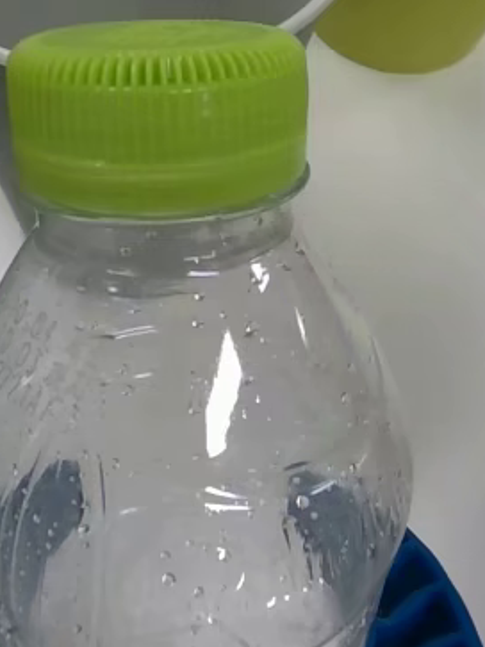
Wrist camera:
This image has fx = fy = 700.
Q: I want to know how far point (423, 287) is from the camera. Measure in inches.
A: 19.2 inches
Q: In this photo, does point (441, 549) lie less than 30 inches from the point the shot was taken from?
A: Yes
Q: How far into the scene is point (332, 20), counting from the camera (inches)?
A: 21.5 inches
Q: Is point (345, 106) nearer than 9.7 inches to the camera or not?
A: No
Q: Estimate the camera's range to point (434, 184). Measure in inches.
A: 20.7 inches
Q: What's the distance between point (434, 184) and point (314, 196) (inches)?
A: 3.6 inches
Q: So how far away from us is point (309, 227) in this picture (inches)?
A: 19.5 inches
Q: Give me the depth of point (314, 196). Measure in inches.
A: 20.0 inches
